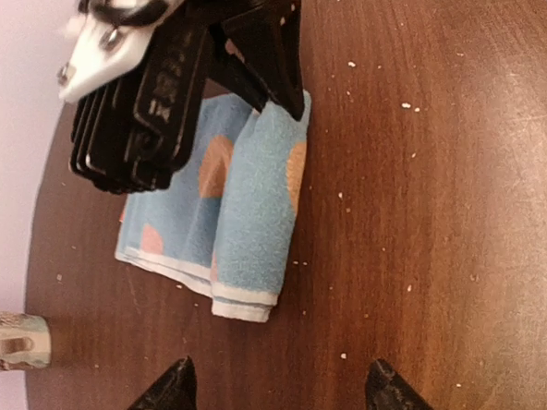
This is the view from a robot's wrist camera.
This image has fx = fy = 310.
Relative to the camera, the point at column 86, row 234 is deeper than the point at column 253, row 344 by 13.4 centimeters.
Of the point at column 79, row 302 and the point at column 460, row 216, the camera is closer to the point at column 460, row 216.
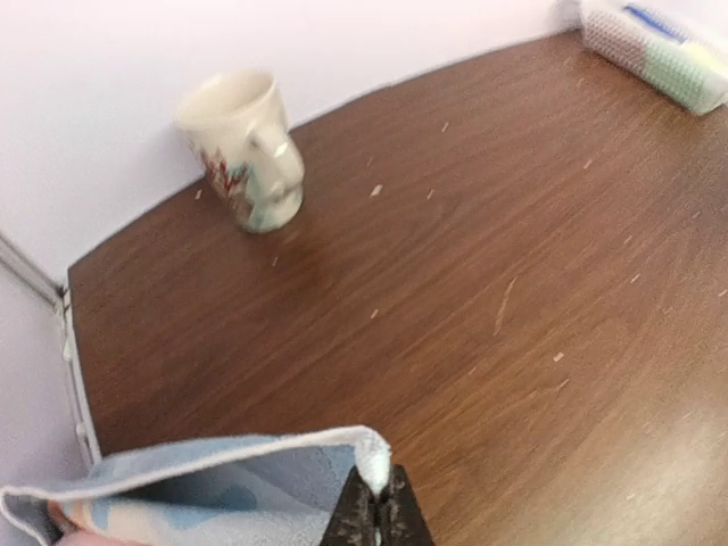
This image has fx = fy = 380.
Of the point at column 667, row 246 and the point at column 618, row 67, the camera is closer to the point at column 667, row 246.
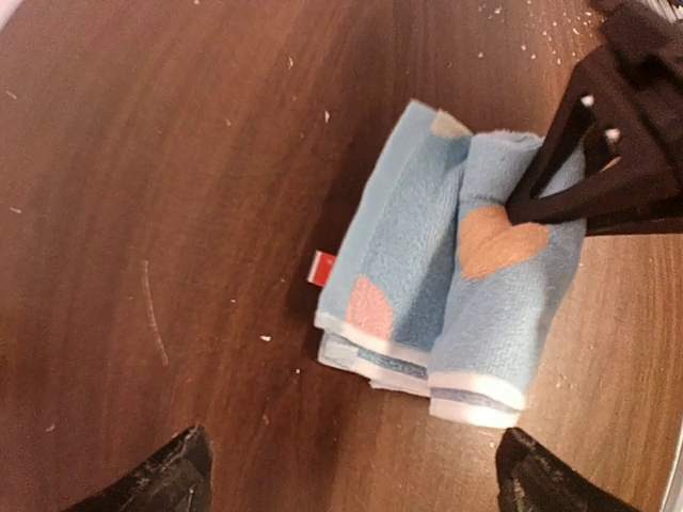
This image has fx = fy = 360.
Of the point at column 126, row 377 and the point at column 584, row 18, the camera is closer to the point at column 126, row 377.
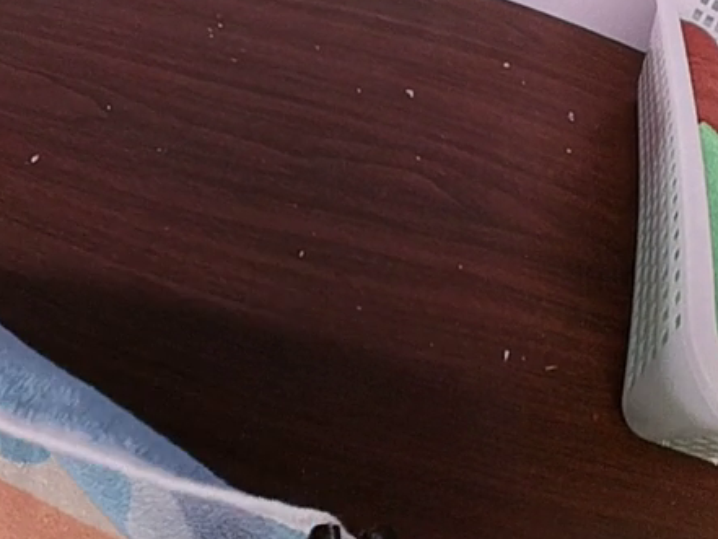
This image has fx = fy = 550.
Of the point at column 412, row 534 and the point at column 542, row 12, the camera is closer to the point at column 412, row 534.
